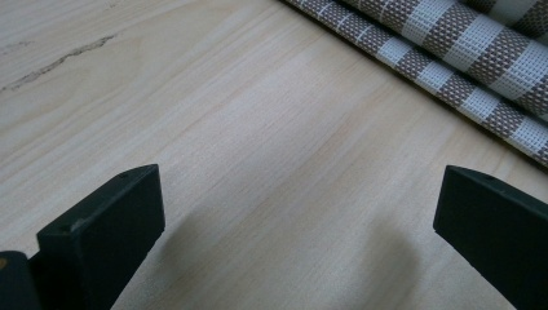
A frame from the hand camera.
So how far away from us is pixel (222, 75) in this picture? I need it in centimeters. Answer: 13.9 cm
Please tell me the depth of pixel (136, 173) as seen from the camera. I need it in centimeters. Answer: 7.7 cm
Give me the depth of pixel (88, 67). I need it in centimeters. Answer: 13.7 cm
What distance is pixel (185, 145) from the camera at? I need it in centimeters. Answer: 12.0 cm
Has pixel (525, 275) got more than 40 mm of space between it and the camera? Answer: Yes
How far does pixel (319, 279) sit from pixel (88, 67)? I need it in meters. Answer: 0.143 m
